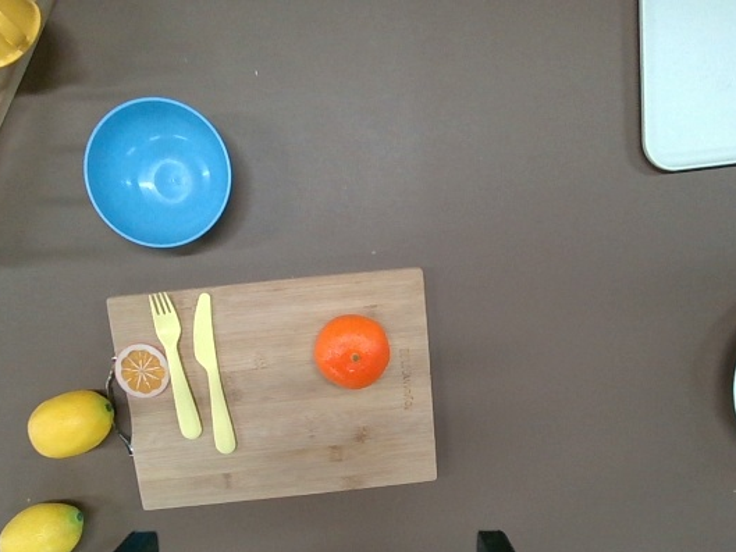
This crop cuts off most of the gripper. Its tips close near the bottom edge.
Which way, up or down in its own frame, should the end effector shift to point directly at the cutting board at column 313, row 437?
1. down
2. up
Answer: 1
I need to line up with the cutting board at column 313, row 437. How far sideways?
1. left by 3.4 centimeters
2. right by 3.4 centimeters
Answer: 1
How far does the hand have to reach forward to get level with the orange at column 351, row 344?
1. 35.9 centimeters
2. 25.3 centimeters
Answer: 1
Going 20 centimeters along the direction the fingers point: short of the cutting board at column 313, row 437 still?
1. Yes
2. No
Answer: 1
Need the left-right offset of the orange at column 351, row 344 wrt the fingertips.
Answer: right by 0.7 centimeters
